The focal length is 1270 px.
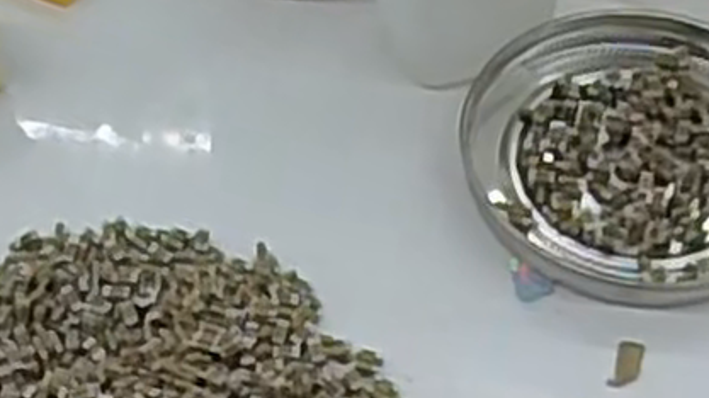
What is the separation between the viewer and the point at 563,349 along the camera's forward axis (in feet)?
0.882

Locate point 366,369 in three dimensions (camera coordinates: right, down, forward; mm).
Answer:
(2, 35, 263)

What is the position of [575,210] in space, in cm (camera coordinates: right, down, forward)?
(4.9, 0.2, 28.7)

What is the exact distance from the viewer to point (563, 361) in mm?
267

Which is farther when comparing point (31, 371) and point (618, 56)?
point (618, 56)

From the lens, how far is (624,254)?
0.925 ft

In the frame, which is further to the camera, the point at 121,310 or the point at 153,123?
the point at 153,123

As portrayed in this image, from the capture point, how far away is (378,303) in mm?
276

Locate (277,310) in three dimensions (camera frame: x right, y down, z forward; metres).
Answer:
(-0.016, 0.024, 0.271)

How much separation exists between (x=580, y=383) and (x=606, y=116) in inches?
2.73

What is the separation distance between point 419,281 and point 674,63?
88mm

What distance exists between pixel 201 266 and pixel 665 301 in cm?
10.0

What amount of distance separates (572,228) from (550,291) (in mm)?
16

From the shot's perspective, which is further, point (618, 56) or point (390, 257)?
point (618, 56)

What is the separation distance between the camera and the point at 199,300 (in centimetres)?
27.3

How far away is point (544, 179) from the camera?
0.955 feet

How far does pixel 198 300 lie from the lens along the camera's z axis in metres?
0.273

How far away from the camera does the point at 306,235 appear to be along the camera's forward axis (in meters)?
0.287

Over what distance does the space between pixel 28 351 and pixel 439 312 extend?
8.8 centimetres

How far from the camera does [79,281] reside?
27.5 cm

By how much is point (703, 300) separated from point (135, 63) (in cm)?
14.9
